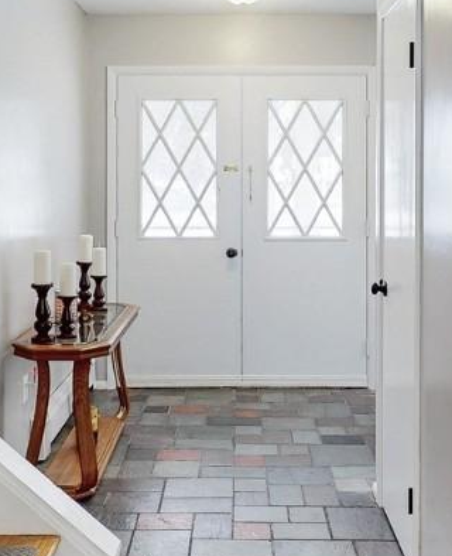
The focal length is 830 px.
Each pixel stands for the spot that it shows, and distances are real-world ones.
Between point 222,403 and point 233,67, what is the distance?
2.11m

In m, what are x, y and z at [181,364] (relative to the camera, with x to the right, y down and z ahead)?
(-0.29, 0.56, 5.39)

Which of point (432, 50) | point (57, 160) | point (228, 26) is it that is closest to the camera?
point (432, 50)

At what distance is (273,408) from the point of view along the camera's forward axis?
491cm

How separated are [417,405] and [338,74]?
3.10m

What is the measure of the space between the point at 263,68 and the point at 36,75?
5.91ft

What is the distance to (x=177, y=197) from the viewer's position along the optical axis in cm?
533

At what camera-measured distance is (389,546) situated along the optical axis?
119 inches

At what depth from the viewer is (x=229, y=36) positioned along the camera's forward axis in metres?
5.20

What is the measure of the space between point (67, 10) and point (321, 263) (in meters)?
2.20

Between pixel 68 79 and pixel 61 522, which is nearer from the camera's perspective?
pixel 61 522

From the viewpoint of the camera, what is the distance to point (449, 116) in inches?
87.1

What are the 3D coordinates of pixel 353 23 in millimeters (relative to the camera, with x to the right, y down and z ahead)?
(815, -1621, 5180)

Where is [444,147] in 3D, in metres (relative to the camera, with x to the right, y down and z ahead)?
(0.61, -0.36, 2.27)

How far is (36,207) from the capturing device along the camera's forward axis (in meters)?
3.91

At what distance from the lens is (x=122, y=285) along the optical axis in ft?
17.6

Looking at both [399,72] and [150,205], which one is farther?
[150,205]

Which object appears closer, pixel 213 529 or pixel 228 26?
pixel 213 529

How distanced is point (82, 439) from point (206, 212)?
2280 mm

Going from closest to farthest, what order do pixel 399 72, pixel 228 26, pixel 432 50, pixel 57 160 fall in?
pixel 432 50
pixel 399 72
pixel 57 160
pixel 228 26

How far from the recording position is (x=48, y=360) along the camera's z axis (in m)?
3.26

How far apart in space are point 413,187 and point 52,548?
5.30 ft

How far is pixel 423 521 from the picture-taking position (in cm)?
261
